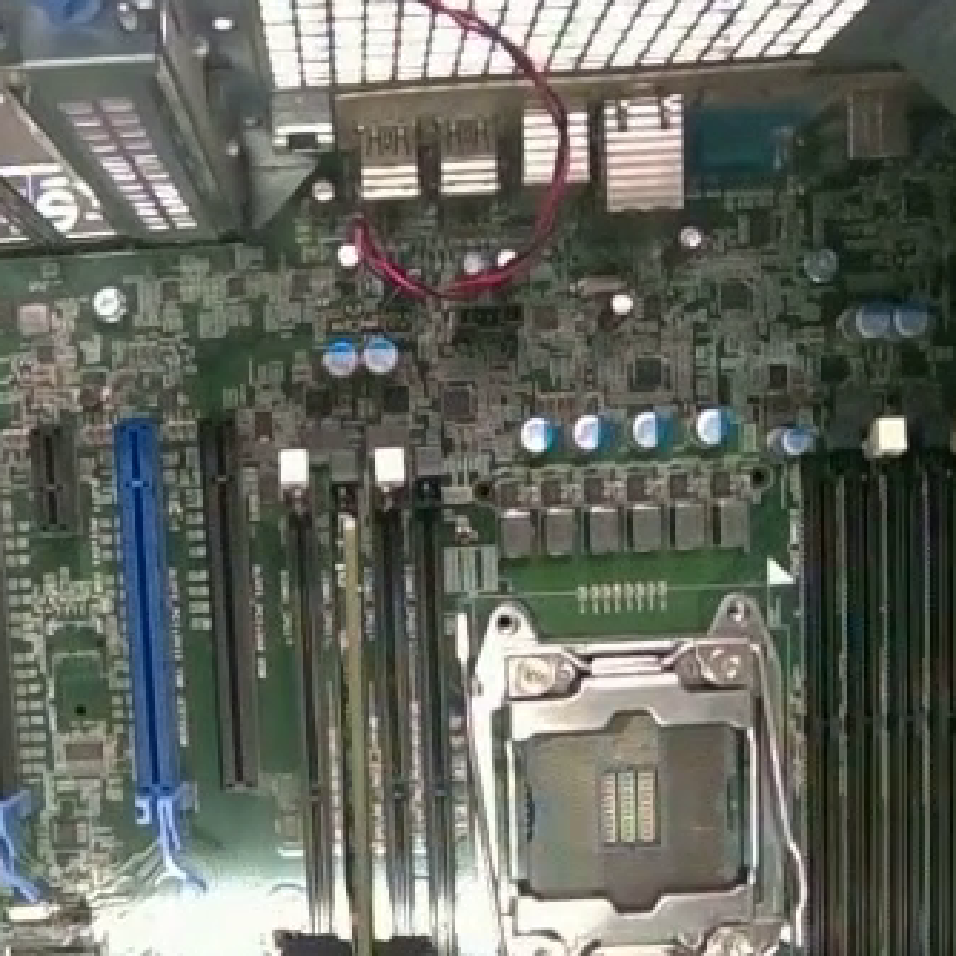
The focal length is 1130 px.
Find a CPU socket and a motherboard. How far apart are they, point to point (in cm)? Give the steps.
CPU socket: at (639, 848), depth ≈ 28.0 cm
Motherboard: at (181, 611), depth ≈ 28.1 cm
Gap in the image plane ≈ 12.8 cm
Depth gap = 28.1 - 28.0 = 0.1 cm
Distance = √(gap in the image plane² + depth gap²) = √(12.8² + 0.1²) = 12.8 cm
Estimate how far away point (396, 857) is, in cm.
28.3
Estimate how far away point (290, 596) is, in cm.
28.0
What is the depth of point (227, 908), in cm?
28.7
